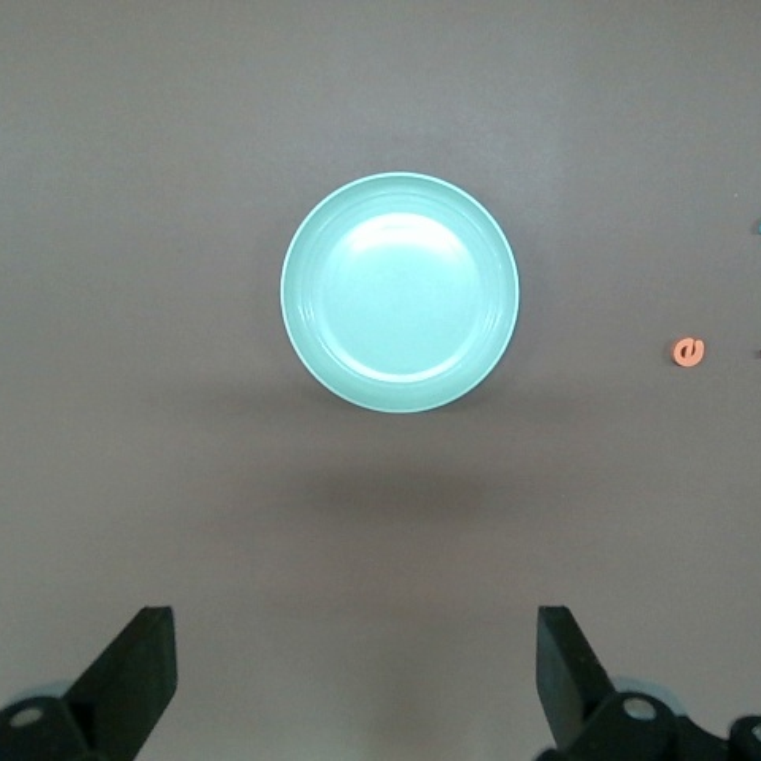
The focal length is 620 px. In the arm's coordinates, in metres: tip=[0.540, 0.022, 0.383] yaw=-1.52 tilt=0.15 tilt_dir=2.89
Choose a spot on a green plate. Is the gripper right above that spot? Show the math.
Green plate: at (400, 276)
Spot straight below the gripper: (404, 358)
Gap right in the image ≈ -0.003 m
Gap up in the image ≈ 0.071 m
Image right, in the arm's axes = (cos(yaw), sin(yaw)) = (cos(-1.52), sin(-1.52)) = (0.051, -0.999)
Image up, in the arm's axes = (-sin(yaw), cos(yaw)) = (0.999, 0.051)
Move = gap right × image right + gap up × image up = -0.003 × (0.051, -0.999) + 0.071 × (0.999, 0.051) = (0.071, 0.007) m
New position = tip + move = (0.540, 0.022) + (0.071, 0.007) = (0.611, 0.029) m
Length of the move = √(0.071² + 0.007²) = 0.071 m
Lined up (within 0.02 m)? 0.071 ≥ 0.02, so no
